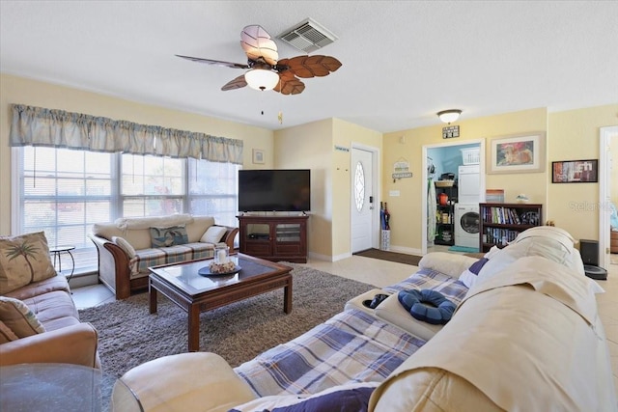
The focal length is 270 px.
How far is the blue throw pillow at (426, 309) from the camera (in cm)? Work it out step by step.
Edges: (397, 294), (454, 312)
Real size: about 31.4 cm
Size in pixels = sqrt((454 - 397)^2 + (312 - 294)^2) = 60 px
Depth = focal length * real size / size in pixels = 270 * 31.4 / 60 = 141.3 cm
